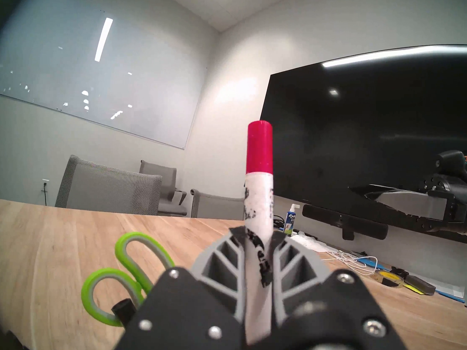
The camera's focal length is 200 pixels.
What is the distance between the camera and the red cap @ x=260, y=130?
About 12.4 cm.
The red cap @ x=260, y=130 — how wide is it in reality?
About 1.5 cm.
